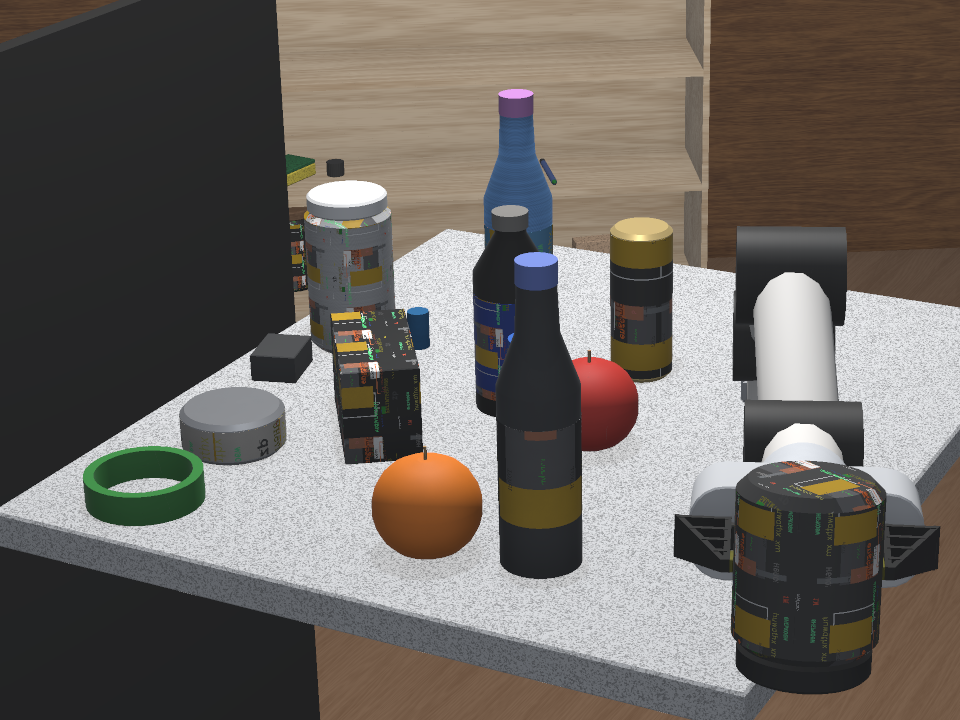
**which is deeper the surface at x=894, y=232 or the can @ x=233, y=425**
the surface at x=894, y=232

**Given the box @ x=376, y=386 and the surface at x=71, y=155, return the one farther from the camera.**
the surface at x=71, y=155

**What's the distance from my viewpoint to the cylinder @ x=419, y=327 in metres?**
2.0 metres

**what is distance of the surface at x=773, y=138 to the camera
Measure in metres.**
4.7 metres

**camera to the block @ x=281, y=358 distance pls
Measure in metres.**
1.9 metres

**please estimate depth for the surface at x=595, y=121
Measure in metres.**
3.6 metres

